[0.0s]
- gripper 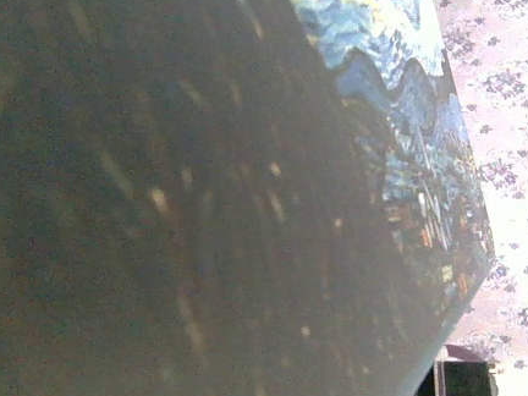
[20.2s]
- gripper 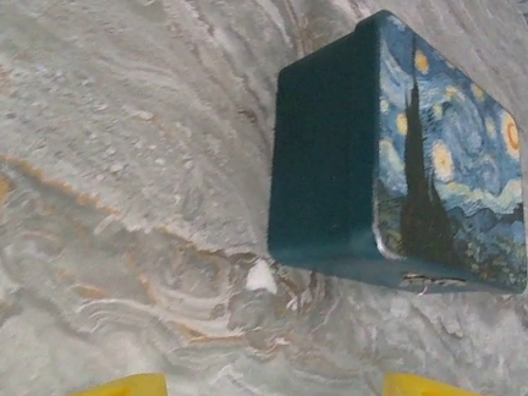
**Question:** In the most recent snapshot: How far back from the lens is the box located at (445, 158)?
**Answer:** 10.4 in.

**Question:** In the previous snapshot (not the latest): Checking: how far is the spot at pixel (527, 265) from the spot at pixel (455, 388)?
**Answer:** 18.8 in.

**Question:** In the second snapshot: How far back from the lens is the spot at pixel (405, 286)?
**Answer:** 12.3 in.

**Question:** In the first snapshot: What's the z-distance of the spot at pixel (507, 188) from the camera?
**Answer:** 23.7 in.

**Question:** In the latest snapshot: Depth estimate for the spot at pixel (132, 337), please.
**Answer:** 8.1 in.

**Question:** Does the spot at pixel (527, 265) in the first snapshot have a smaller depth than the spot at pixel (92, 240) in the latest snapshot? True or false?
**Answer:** False.

